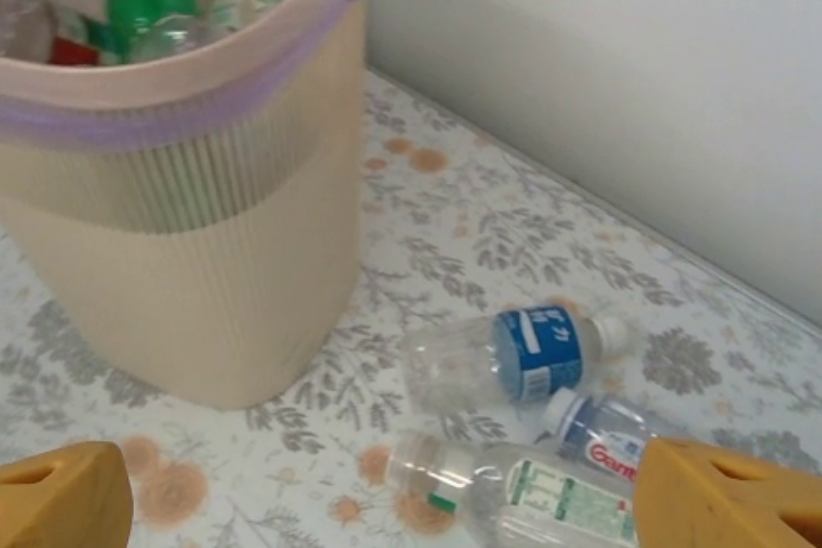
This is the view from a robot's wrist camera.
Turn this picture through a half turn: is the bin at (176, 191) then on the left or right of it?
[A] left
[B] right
[B]
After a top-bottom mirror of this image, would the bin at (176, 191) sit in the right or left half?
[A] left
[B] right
[A]
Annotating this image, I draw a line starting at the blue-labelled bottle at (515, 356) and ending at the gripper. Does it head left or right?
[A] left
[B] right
[A]
